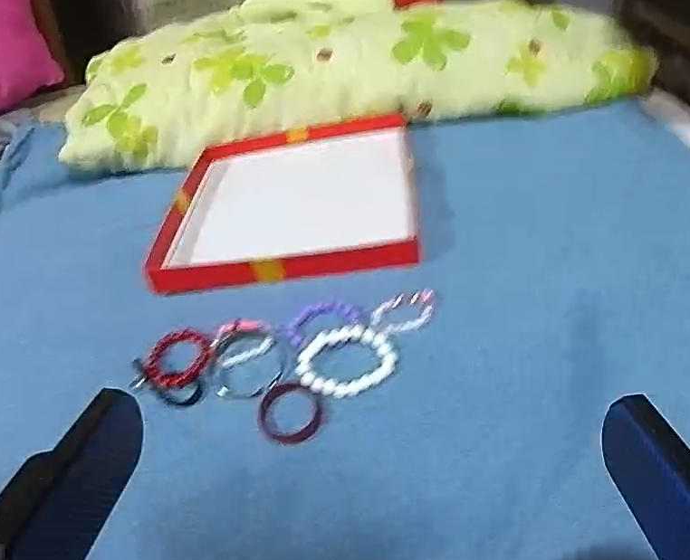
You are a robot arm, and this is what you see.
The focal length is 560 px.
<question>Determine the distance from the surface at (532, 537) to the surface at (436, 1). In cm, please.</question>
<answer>106.2 cm</answer>
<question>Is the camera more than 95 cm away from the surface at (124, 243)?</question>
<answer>No</answer>
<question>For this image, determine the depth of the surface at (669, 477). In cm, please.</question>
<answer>7.8 cm</answer>
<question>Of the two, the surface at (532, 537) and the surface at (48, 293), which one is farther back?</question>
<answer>The surface at (48, 293)</answer>
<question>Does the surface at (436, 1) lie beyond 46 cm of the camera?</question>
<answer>Yes</answer>
